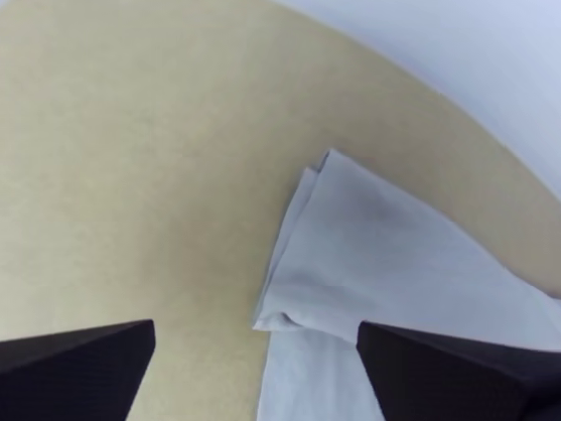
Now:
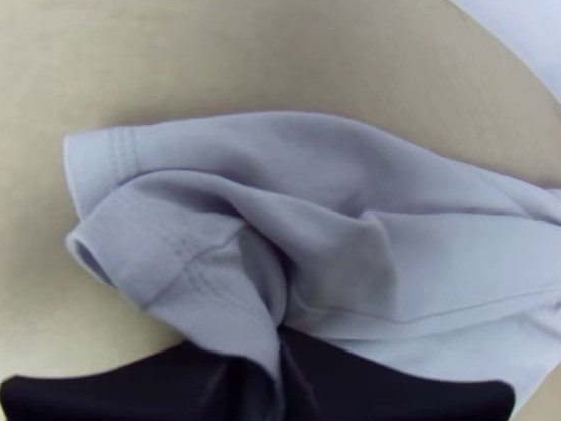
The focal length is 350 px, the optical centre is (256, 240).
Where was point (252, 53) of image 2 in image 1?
[381, 174]
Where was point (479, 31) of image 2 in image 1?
[522, 174]
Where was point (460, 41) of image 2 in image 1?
[503, 181]
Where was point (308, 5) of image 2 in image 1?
[412, 150]
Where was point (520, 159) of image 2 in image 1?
[531, 271]
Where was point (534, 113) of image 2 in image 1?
[555, 241]
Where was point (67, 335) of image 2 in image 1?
[280, 279]
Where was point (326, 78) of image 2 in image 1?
[414, 195]
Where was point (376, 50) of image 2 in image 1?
[444, 183]
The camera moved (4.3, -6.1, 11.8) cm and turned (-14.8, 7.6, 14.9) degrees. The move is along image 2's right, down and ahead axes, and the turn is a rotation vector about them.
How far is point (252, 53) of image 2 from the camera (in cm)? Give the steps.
Same point in image 1: (381, 174)
Lens distortion: too large to triangulate
Depth ≈ 13.2 cm
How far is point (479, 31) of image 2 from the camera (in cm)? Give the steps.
Same point in image 1: (522, 174)
Lens distortion: too large to triangulate
Depth ≈ 25.9 cm
